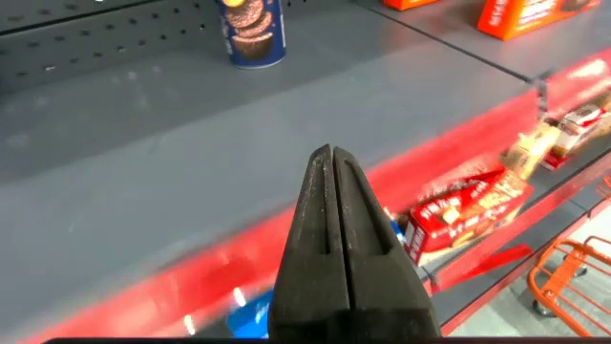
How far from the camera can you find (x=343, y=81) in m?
0.317

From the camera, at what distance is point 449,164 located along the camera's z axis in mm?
265

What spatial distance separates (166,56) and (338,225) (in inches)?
14.56

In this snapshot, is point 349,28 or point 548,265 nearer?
point 349,28

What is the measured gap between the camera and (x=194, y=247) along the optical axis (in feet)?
0.642

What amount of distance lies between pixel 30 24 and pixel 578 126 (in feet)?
3.074

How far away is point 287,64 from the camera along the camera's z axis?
348 millimetres

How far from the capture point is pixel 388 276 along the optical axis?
0.228ft

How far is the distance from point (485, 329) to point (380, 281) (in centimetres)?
114.8

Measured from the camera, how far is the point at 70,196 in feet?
0.753

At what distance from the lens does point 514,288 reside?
1.056 metres

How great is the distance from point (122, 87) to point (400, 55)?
0.976 ft

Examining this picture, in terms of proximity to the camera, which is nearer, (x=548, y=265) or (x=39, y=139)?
(x=39, y=139)

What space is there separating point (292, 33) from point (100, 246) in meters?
0.323

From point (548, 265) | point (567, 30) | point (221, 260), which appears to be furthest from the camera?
point (548, 265)

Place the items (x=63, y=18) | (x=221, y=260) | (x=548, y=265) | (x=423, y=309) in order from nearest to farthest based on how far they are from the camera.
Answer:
(x=423, y=309), (x=221, y=260), (x=63, y=18), (x=548, y=265)

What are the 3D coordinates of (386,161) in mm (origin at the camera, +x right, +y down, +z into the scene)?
(60, -11, 238)

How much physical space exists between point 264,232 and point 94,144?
0.575 ft

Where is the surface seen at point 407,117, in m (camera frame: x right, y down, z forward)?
(0.088, -0.050, 0.274)

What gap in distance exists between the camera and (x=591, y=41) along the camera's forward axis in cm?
35.1

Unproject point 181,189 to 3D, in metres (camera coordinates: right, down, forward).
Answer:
(-0.088, 0.010, 0.228)

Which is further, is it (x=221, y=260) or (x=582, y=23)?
(x=582, y=23)

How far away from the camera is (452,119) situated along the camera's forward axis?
26.8 centimetres
